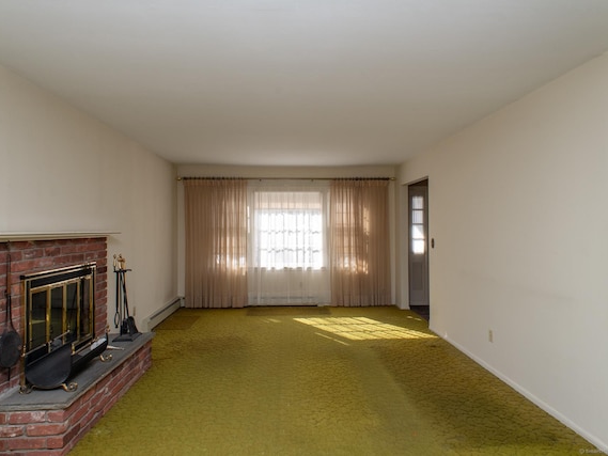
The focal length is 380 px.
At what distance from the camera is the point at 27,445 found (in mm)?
2291

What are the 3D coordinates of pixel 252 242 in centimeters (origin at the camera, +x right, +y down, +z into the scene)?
(-89, 26, 659)

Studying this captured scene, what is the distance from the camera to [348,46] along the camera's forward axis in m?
2.23

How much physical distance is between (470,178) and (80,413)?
400 cm

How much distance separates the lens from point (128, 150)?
14.8ft

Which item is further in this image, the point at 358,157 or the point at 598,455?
the point at 358,157

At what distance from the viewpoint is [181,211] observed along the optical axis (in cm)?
661

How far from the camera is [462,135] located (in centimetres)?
422

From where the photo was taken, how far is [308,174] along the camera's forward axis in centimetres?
668

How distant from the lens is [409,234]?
6.82m

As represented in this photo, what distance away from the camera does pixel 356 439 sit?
2.52m

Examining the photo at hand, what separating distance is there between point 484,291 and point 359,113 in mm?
2129

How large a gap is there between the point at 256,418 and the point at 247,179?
4.42 m

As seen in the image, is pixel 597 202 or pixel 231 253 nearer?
pixel 597 202

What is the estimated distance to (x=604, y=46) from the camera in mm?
2261

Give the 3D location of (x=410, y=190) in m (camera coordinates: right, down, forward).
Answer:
(1.92, -0.67, 6.85)

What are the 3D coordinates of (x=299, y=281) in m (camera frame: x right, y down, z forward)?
(-0.08, 0.94, 6.70)

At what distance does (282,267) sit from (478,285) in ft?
11.5

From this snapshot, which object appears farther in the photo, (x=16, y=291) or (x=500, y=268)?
(x=500, y=268)

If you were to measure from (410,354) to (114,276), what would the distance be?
11.1 ft

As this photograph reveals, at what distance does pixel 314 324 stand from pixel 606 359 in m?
3.59

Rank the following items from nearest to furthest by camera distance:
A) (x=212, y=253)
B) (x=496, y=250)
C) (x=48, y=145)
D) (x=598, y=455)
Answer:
(x=598, y=455), (x=48, y=145), (x=496, y=250), (x=212, y=253)

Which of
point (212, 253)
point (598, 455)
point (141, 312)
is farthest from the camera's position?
point (212, 253)
